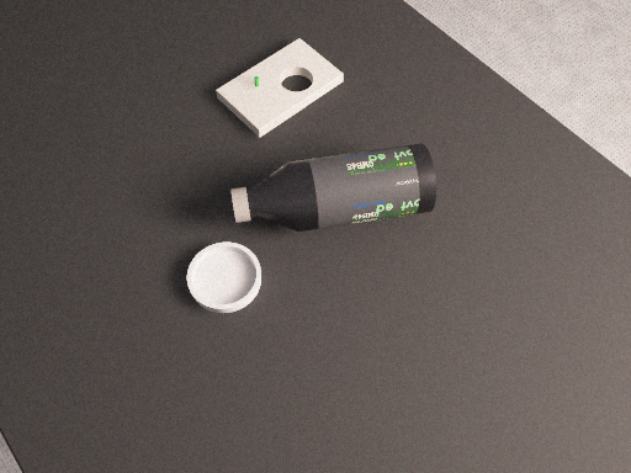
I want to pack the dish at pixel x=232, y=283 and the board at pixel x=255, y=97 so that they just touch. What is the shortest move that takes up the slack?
Approx. 13 cm.
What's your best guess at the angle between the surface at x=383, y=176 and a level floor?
Approx. 21 degrees.
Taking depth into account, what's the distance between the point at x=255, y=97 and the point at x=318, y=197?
Approx. 17 cm.
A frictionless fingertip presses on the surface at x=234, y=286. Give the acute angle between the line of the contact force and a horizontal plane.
Approx. 90 degrees.
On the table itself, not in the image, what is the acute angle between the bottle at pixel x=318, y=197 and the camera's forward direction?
Approx. 78 degrees.
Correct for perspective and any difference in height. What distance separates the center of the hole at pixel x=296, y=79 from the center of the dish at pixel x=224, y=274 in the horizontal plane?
Approx. 23 cm.
